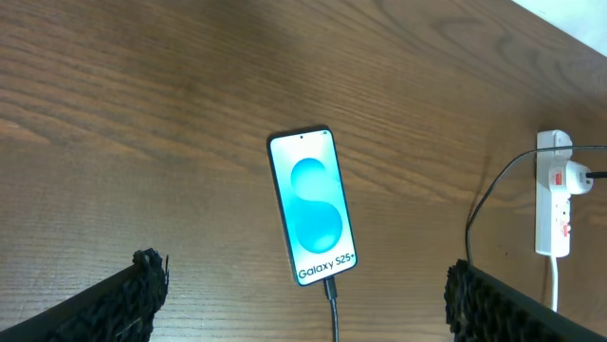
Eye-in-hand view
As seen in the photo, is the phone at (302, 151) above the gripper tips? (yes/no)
Yes.
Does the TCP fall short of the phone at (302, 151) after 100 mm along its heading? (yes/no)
Yes
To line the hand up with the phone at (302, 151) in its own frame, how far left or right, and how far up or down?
4 mm to the left, 51 mm down.
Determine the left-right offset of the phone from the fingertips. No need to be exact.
4 mm to the left.
